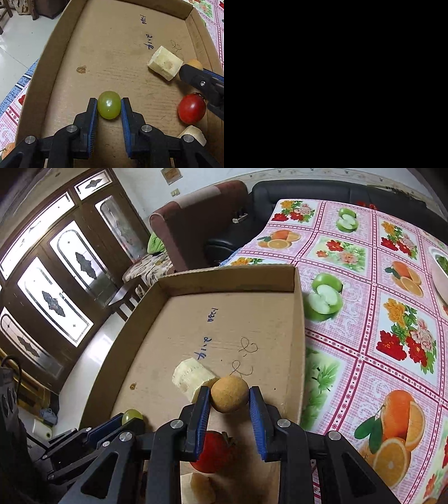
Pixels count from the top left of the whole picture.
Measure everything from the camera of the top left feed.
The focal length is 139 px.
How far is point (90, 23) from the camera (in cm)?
19.1
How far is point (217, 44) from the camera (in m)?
0.223
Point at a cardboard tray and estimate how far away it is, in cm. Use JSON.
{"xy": [52, 44], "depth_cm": 13.0}
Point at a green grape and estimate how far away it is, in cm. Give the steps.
Pixel: (109, 105)
Edges: (109, 90), (109, 119)
Span in pixels = 119 - 90 = 29 px
Actual span ≈ 2.6 cm
Distance = focal length × actual span / span in pixels = 139 × 2.6 / 29 = 12.5 cm
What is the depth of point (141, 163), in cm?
10.5
